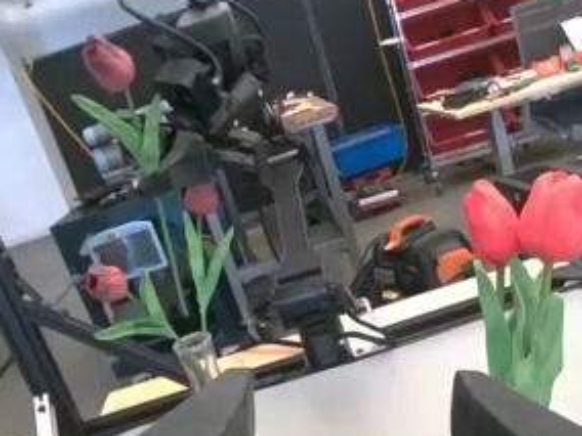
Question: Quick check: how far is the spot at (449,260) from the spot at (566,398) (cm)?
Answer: ~144.4 centimetres

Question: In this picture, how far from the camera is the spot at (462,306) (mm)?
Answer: ~926 millimetres

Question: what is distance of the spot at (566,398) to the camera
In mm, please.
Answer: ~661 millimetres

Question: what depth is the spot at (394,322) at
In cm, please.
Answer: ~94.2 centimetres

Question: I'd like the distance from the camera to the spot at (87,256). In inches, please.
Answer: ~113.6 inches

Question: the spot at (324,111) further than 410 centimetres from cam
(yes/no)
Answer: no

